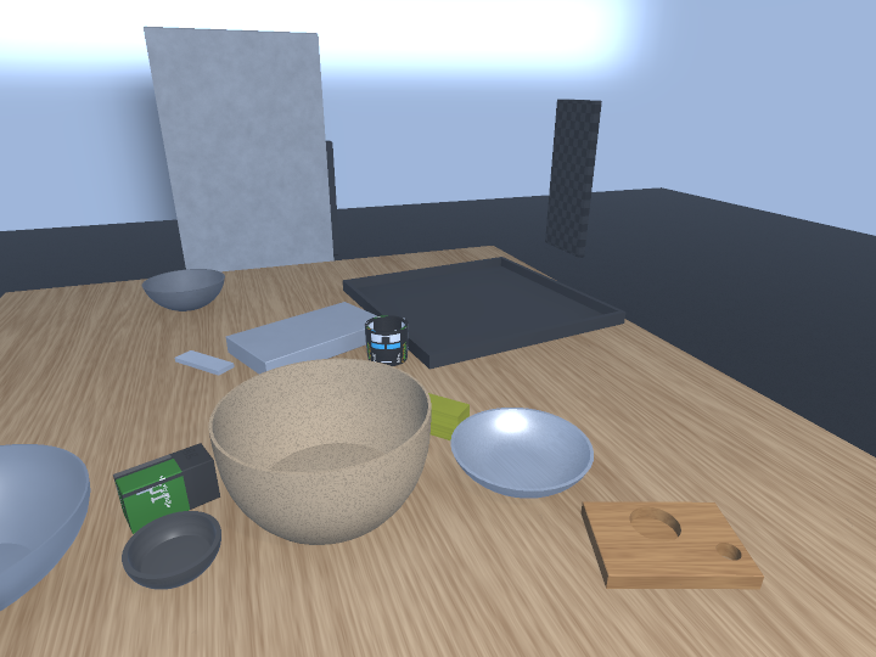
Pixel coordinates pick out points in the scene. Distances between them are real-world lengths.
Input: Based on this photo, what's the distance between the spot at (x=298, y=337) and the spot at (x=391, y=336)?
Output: 0.13 m
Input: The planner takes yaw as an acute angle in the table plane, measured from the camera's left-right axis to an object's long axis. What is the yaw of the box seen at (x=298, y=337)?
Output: 44°
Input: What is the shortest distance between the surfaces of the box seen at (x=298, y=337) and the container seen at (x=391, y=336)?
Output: 0.02 m
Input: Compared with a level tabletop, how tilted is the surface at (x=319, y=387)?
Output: 84°
